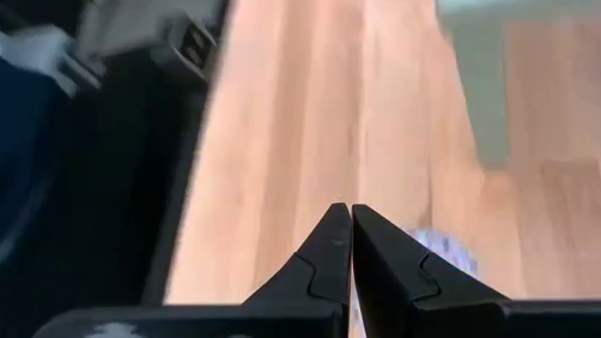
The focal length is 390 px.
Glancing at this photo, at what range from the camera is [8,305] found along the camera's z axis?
513 millimetres

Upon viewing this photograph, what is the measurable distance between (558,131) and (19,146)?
65.7 cm

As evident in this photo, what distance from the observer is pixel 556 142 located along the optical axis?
210 millimetres

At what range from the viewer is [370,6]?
313 millimetres

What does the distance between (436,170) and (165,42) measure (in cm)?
23.2

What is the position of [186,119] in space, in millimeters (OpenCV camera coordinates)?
(-100, -44, 349)

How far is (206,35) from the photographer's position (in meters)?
0.352

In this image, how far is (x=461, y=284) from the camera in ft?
0.206

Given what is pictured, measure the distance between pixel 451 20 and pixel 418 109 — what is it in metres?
0.141

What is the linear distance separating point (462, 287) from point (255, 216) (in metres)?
0.220

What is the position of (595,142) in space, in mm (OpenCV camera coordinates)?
(159, -14, 201)

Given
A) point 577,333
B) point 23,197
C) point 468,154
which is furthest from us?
point 23,197

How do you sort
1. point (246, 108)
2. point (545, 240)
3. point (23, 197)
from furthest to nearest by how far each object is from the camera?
point (23, 197)
point (246, 108)
point (545, 240)

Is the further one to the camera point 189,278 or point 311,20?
point 311,20

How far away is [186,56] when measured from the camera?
32.4cm

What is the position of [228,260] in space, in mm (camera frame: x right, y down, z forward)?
(-48, 62, 268)

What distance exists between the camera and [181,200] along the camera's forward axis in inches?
12.13

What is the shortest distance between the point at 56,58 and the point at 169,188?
540 millimetres

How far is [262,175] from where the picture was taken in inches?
11.28

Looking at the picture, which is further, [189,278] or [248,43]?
[248,43]

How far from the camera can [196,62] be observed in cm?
33.5

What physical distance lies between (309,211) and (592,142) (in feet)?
0.548
